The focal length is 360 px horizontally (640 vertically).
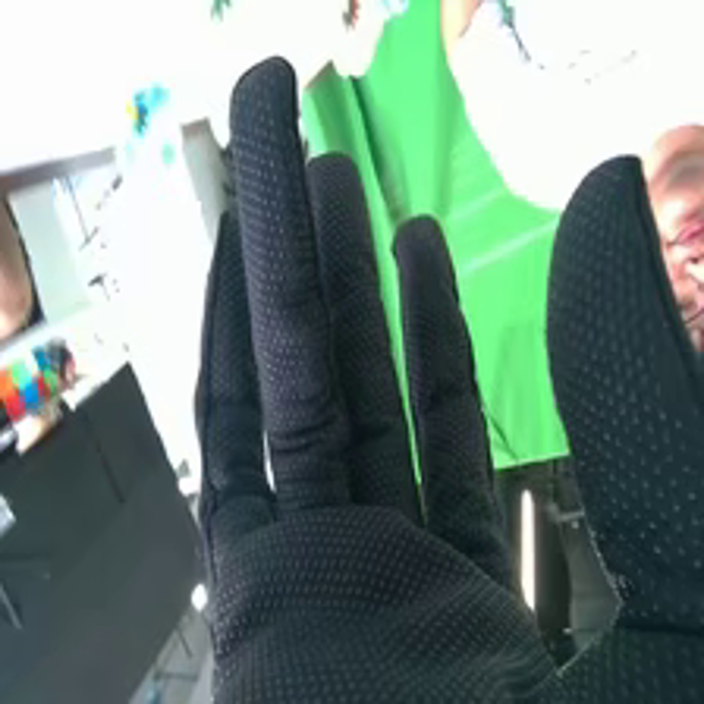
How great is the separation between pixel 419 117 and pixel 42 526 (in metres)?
1.385

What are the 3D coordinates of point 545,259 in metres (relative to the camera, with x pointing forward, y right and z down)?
(1.365, 0.733, -0.196)

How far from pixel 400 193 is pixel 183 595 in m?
1.183

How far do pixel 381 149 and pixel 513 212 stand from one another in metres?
0.562

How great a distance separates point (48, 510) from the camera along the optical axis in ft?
2.236

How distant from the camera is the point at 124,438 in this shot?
80.2 cm

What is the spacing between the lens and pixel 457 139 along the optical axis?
144.5 cm

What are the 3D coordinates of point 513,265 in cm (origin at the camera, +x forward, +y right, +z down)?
(141.0, 63.1, -18.9)

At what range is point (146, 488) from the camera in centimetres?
81.7

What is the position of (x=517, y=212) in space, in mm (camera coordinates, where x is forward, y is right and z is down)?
(1382, 631, -303)

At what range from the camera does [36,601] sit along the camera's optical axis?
0.649m

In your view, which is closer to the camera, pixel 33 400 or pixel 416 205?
pixel 33 400

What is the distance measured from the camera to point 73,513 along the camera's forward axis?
2.324 feet

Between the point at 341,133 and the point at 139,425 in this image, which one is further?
the point at 341,133

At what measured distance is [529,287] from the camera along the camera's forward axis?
1410 millimetres

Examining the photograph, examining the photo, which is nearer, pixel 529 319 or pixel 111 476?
pixel 111 476

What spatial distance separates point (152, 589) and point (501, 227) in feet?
4.424

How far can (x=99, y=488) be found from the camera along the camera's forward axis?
2.449ft

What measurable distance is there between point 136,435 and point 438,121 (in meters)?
1.236

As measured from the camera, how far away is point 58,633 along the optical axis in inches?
26.14

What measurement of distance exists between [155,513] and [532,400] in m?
1.403
